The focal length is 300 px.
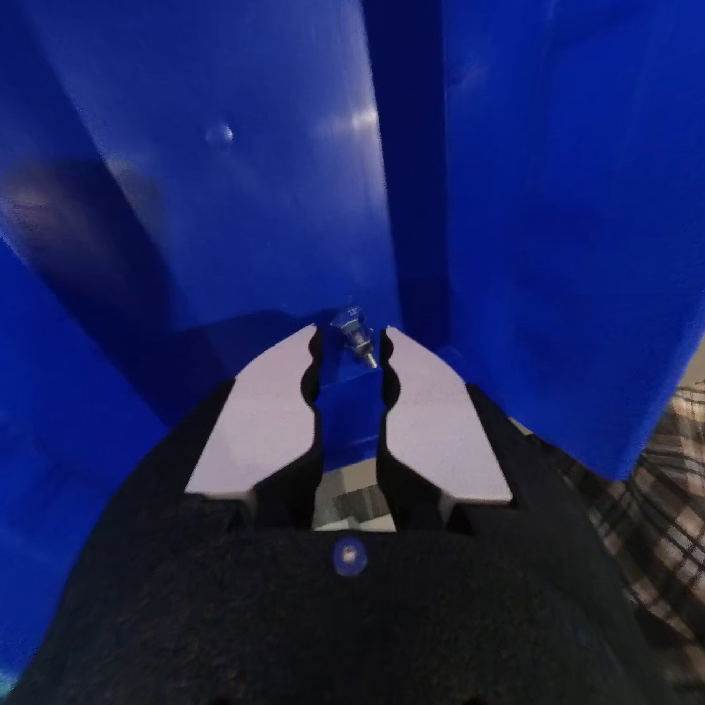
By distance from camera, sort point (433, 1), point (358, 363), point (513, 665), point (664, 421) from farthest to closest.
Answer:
point (664, 421) > point (358, 363) > point (433, 1) > point (513, 665)

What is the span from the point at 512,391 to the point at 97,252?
7.65 inches

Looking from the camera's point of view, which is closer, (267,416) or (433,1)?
(267,416)

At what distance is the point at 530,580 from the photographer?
47 millimetres

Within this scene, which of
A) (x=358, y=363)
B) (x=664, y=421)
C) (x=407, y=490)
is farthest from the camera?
(x=664, y=421)

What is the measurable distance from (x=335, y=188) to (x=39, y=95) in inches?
3.96

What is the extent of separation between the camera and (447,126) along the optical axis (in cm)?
12.3

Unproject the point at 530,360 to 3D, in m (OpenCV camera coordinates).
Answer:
(0.075, 0.003, 0.125)

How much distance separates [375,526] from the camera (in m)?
1.89

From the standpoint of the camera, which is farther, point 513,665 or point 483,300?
point 483,300

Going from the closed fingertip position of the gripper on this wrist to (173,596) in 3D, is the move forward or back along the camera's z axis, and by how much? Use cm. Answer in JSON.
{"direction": "back", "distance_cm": 9.9}

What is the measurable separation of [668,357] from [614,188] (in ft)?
0.15

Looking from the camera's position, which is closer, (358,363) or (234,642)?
(234,642)

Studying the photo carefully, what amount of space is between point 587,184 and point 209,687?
13.0cm

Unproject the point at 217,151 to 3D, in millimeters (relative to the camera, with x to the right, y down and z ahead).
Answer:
(-52, -77, 114)

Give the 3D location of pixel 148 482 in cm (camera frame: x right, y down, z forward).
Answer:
(-4.4, 2.8, 6.3)

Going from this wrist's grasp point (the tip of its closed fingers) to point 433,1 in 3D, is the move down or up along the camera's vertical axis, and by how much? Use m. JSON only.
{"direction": "up", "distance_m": 0.113}

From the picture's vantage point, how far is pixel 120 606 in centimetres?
4.6

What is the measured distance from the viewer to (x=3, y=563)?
9.3cm

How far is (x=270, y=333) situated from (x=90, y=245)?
0.265 feet

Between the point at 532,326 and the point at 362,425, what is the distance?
0.09 m

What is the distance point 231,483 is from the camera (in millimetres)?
64

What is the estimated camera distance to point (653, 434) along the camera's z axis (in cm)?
27.8

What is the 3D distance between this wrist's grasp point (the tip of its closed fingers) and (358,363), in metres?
0.04

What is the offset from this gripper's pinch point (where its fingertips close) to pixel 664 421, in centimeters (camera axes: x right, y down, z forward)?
(29.3, 7.4, 13.4)

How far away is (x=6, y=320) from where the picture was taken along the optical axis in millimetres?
108

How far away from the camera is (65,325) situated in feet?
0.42
